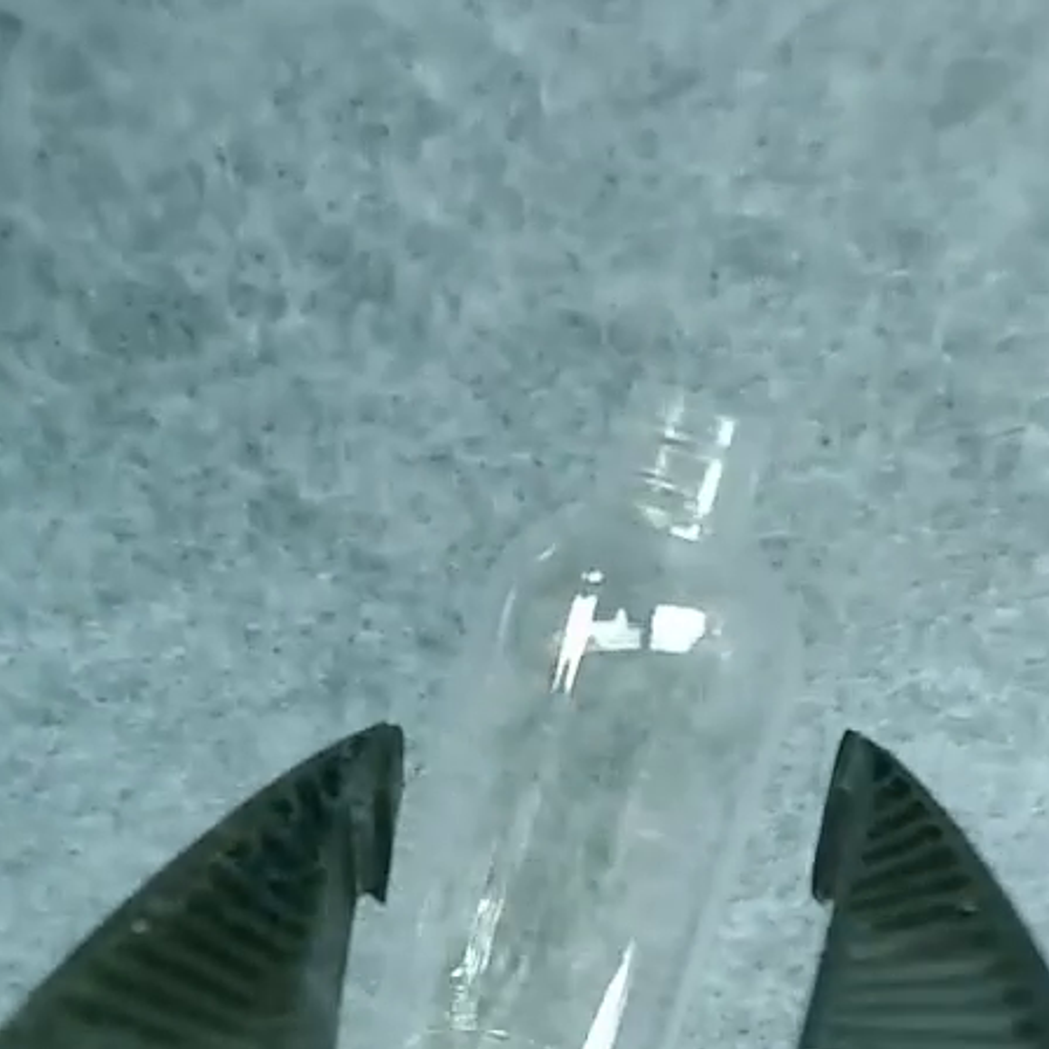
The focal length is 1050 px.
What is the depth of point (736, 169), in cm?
13.8
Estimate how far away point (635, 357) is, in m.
0.14
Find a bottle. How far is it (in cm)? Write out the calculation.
Location: (588, 794)
Endpoints: (436, 725), (745, 828)
Apparent size = √((745 − 436)² + (828 − 725)²) = 326 px
True size ≈ 5.0 cm
Distance from the camera = focal length × true size ÷ apparent size = 1050 × 5.0 ÷ 326 = 16.1 cm
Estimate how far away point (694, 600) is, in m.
0.15
